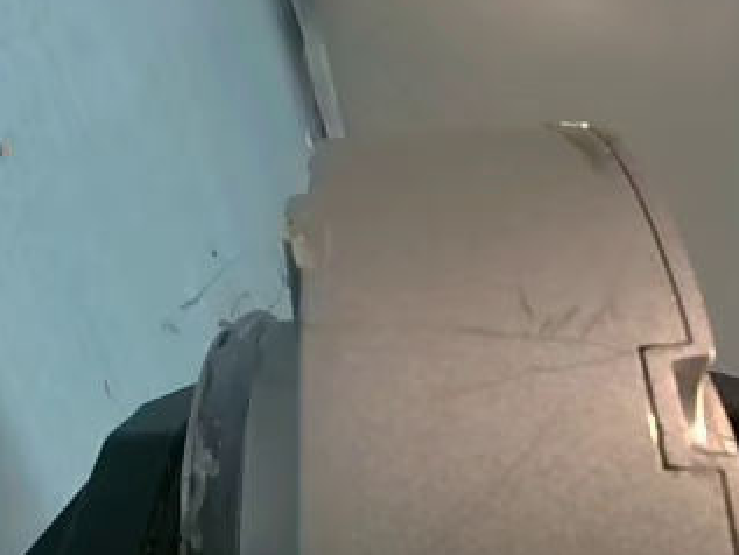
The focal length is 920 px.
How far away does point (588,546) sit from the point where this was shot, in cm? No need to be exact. 6 centimetres
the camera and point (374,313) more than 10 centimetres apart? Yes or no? no
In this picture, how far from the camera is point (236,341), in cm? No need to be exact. 9 centimetres
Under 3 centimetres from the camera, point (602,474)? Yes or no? no
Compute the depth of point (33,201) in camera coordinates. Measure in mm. 248 millimetres
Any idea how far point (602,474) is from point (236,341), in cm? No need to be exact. 4 centimetres
